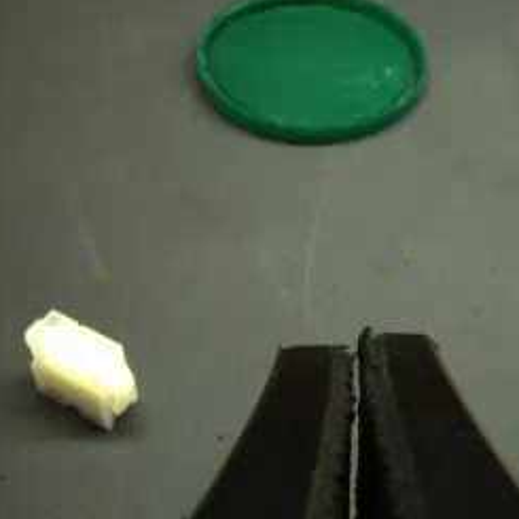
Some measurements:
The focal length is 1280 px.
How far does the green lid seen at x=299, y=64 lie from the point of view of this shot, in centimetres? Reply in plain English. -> The green lid seen at x=299, y=64 appears at a camera distance of 44.0 cm.
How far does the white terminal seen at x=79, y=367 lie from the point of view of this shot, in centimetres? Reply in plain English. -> The white terminal seen at x=79, y=367 appears at a camera distance of 32.7 cm.
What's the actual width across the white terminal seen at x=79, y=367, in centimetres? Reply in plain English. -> The width of the white terminal seen at x=79, y=367 is 2.0 cm.
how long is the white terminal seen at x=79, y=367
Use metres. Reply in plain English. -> Taking its longest dimension, the white terminal seen at x=79, y=367 measures about 0.033 m.
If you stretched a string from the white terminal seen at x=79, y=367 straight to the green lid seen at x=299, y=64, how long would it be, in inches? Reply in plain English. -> Taking depth into account, the white terminal seen at x=79, y=367 and the green lid seen at x=299, y=64 are 6.1 in apart.
